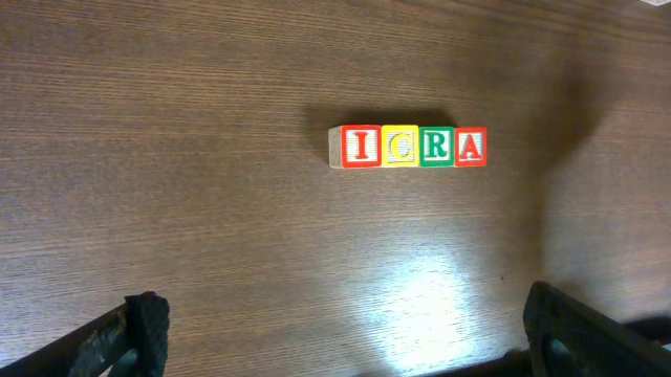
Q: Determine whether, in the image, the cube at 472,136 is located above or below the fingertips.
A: Above.
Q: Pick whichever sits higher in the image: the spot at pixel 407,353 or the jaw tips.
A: The jaw tips.
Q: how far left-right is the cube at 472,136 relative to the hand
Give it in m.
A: Right: 0.107 m.
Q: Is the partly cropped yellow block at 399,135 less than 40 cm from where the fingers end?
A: Yep.
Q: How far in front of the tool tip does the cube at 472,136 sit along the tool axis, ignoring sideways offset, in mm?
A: Approx. 186 mm.
